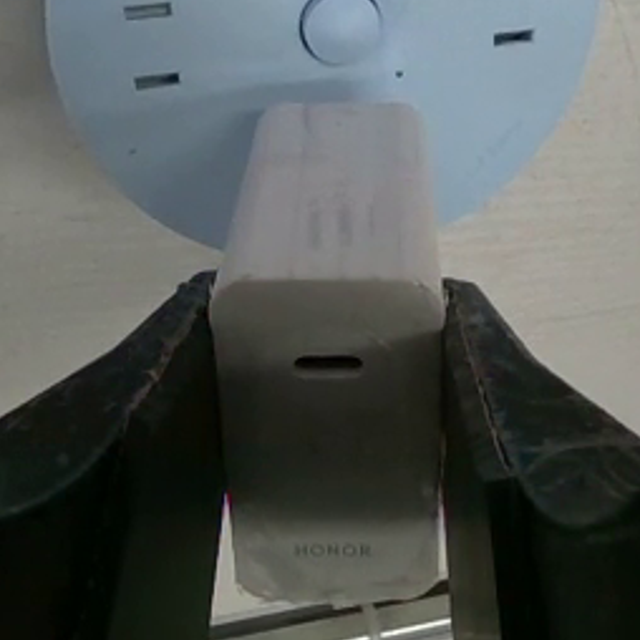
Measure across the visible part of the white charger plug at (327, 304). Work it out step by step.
Real size: about 7.7 cm
Endpoints: (327, 104), (327, 600)
Size in the image = 600 - 104 = 496 px
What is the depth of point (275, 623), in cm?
29.9
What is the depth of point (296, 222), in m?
0.132
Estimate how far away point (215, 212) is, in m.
0.188
